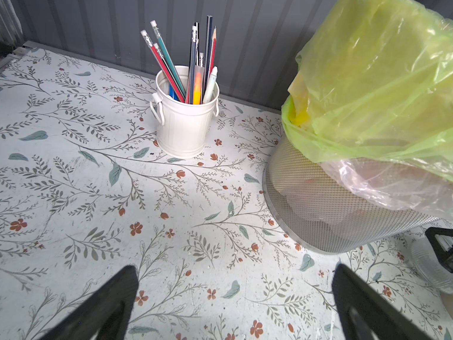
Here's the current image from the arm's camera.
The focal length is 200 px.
[request] In your own frame, how far and which ways do you need to move to touch the yellow-green bag at (402,90)? Report lengths in cm.
[reply] Along the gripper's own axes, the yellow-green bag at (402,90) is offset from the fingertips by 11.5 cm to the right, 6.8 cm up and 7.9 cm forward.
